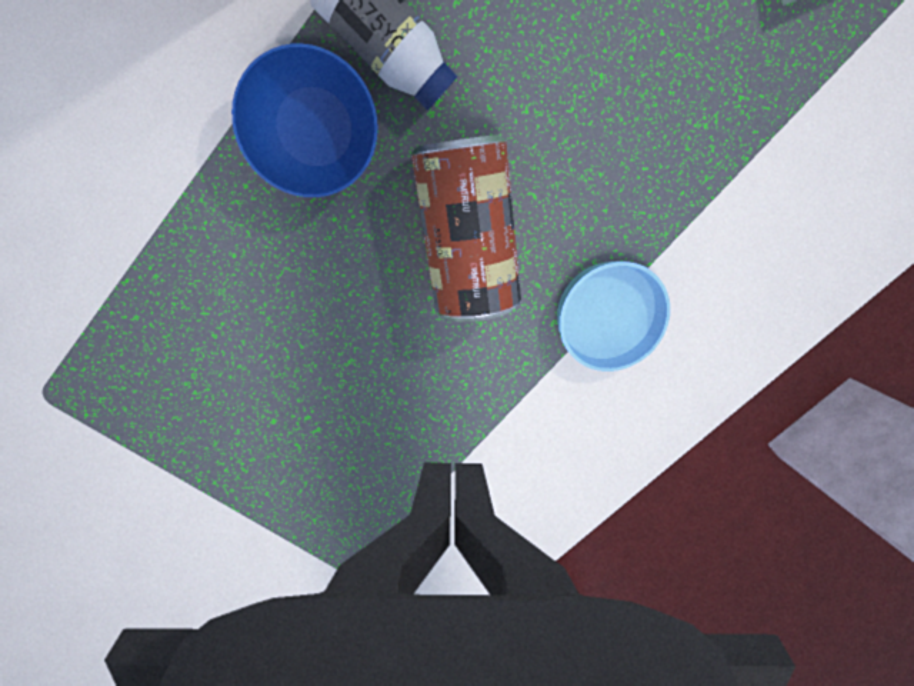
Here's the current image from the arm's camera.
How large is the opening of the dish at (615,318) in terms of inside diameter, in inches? 3in.
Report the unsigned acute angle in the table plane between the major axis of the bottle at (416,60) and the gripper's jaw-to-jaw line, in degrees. 43 deg.
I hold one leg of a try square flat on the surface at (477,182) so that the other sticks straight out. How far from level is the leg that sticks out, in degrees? 80 deg.
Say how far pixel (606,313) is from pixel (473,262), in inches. 6in.
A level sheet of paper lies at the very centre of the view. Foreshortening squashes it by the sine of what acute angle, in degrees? 70 deg.
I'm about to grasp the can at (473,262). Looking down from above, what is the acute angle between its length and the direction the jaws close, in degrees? 82 deg.
